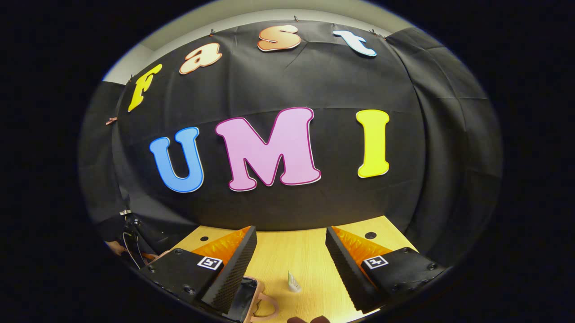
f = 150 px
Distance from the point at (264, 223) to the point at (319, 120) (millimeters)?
Estimated: 560 mm.

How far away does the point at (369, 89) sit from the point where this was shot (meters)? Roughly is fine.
That's 0.45 m.

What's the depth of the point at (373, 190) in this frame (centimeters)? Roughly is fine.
Maybe 55 cm.

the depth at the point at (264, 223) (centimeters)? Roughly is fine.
Maybe 62 cm.

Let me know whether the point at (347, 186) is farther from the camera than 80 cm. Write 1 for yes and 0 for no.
0

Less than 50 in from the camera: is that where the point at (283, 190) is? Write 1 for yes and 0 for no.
1

